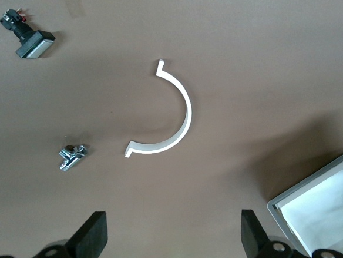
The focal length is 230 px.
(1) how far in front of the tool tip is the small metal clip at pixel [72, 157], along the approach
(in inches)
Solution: 10.2 inches or so.
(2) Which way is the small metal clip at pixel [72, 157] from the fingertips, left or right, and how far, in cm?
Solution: Should be 21.1 centimetres left.
